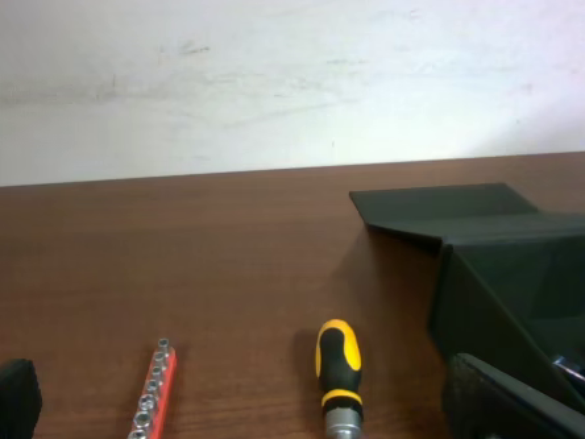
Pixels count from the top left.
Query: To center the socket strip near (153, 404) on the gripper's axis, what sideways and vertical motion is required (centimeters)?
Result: left: 5.6 and down: 14.4
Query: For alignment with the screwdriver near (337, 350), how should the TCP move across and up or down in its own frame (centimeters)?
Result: right: 6.4 and down: 12.8
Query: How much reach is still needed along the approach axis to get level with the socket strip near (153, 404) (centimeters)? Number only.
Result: 12.0
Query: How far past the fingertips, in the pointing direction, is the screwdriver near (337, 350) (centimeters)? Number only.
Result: 15.2
